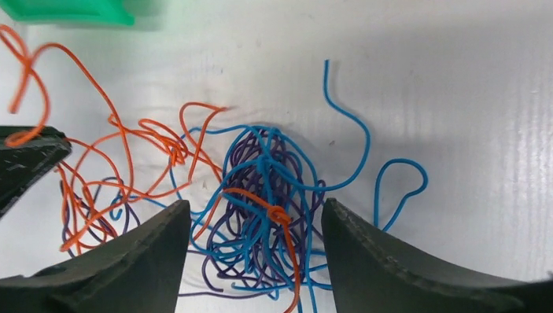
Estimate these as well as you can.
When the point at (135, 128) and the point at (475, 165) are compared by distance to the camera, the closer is the point at (475, 165).
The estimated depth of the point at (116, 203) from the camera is 0.252 m.
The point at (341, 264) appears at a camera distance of 0.117 m.
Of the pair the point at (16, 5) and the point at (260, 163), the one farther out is the point at (16, 5).
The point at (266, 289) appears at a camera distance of 0.194 m.
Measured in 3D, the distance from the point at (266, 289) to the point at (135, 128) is 0.141 m.
